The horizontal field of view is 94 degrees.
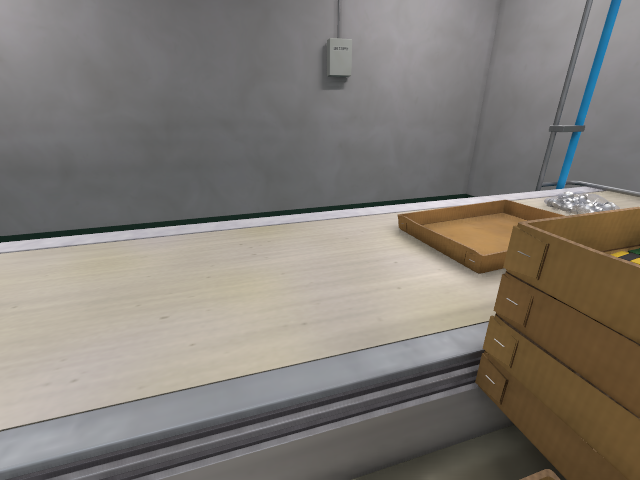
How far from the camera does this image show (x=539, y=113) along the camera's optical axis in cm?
285.3

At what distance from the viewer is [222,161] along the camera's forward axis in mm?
2931

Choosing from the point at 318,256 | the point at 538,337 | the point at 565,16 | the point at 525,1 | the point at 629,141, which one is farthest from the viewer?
the point at 525,1

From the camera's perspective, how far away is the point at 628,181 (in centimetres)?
226.8

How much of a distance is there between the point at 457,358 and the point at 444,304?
0.350ft

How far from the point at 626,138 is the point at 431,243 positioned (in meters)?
2.725

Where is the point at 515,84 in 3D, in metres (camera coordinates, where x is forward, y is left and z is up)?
(3.053, -1.985, 1.579)

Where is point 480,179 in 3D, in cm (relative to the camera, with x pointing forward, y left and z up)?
(362.8, -193.6, 73.0)

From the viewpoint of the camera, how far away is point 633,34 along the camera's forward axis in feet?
7.038

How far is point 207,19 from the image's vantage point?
98.23 inches

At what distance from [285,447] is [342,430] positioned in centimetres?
5.9

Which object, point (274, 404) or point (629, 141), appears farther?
point (629, 141)

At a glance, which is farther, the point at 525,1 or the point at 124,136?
the point at 525,1

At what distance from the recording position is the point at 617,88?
226.7 cm

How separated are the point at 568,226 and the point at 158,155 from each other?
3.107 meters

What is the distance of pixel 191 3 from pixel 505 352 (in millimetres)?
3181

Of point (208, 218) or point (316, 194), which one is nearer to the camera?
point (208, 218)

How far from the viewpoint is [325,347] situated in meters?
0.369

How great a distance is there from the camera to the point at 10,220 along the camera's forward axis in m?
2.630

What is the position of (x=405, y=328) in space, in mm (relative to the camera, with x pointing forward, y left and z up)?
(400, -114, -118)

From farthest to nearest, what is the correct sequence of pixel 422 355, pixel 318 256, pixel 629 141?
pixel 629 141 > pixel 318 256 > pixel 422 355

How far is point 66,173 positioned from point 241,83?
1.718 m

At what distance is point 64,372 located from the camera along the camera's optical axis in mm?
337
